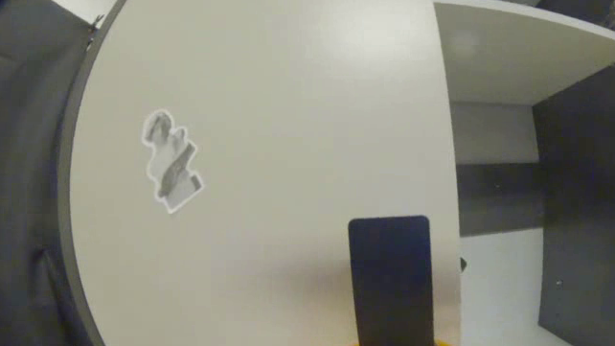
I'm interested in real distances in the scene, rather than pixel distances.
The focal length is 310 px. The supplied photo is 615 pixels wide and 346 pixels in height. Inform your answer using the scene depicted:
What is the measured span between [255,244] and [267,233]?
0.39 inches

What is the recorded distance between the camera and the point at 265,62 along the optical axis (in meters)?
0.17

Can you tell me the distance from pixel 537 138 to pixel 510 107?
79 millimetres

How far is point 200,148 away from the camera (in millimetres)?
169

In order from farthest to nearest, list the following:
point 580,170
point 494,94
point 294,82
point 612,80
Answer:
point 494,94, point 580,170, point 612,80, point 294,82

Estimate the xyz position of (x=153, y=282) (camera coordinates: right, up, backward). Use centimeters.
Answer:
(-10.1, -7.1, -16.4)

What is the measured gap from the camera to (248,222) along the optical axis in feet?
0.52

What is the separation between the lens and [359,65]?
0.16 m

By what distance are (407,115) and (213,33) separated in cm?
14.3

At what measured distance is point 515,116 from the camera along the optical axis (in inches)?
16.88

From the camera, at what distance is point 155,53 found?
188 millimetres

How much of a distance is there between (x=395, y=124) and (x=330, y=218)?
6.5cm

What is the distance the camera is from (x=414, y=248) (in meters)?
0.10

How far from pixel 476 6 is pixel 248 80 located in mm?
199

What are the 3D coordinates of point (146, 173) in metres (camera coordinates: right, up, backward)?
(-0.101, 0.001, -0.172)

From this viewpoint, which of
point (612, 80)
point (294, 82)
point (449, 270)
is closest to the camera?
point (449, 270)

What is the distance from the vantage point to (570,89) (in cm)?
30.4

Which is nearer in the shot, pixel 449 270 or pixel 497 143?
pixel 449 270

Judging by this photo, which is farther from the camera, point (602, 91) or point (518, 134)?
point (518, 134)

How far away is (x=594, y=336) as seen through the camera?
22.2 cm

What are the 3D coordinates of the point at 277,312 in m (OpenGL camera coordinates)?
(-0.021, -0.084, -0.151)

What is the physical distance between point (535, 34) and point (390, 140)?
231 millimetres

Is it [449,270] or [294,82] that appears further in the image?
[294,82]
